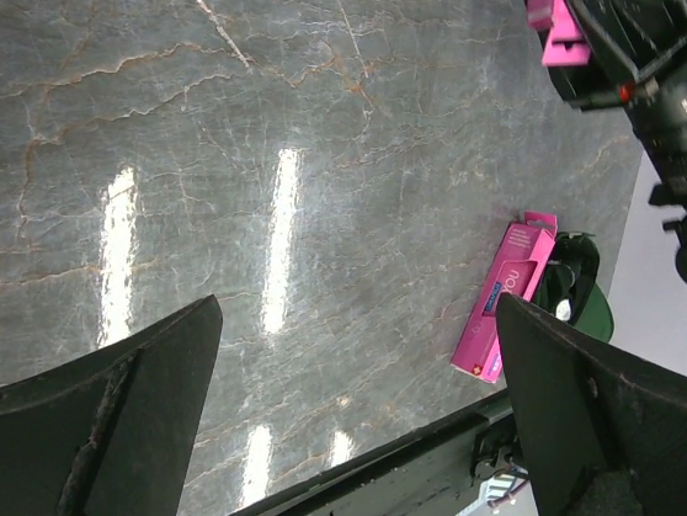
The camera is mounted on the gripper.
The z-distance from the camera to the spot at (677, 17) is 29.7 centimetres.
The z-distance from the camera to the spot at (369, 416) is 41.6 centimetres.
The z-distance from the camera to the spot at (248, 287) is 30.0 centimetres.
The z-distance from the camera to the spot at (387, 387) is 42.2 centimetres.
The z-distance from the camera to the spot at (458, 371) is 50.1 centimetres.
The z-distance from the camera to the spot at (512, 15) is 41.1 centimetres.
